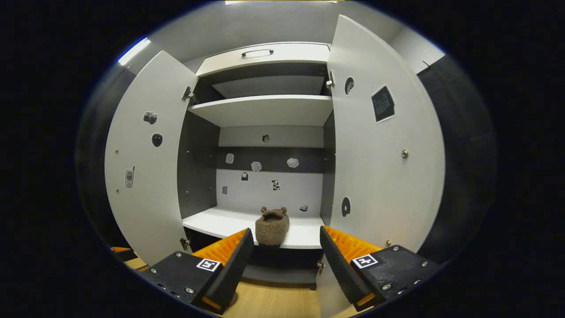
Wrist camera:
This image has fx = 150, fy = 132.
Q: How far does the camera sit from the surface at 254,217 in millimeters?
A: 531
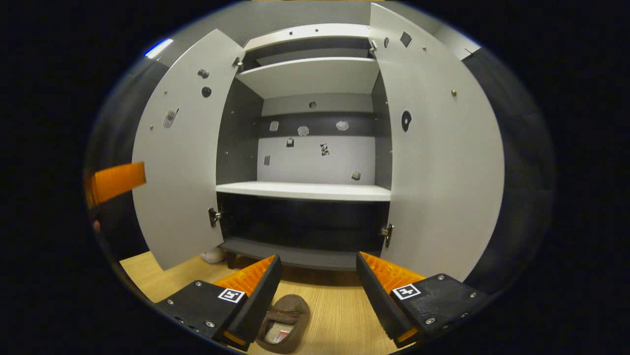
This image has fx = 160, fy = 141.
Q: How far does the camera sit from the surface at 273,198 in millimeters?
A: 617
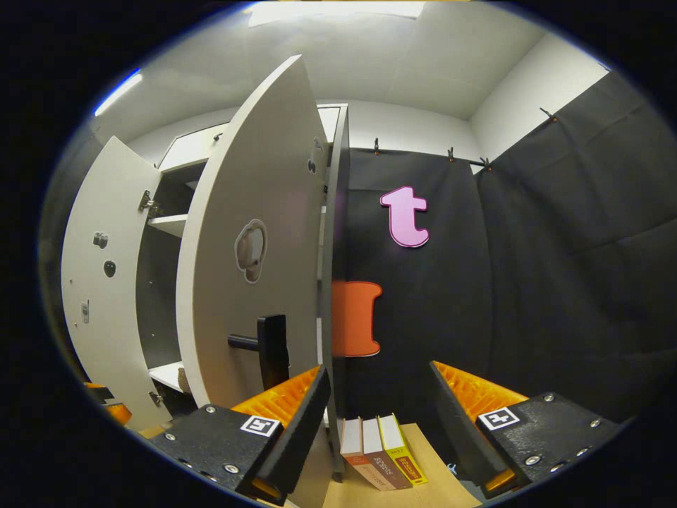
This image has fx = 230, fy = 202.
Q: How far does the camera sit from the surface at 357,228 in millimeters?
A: 811
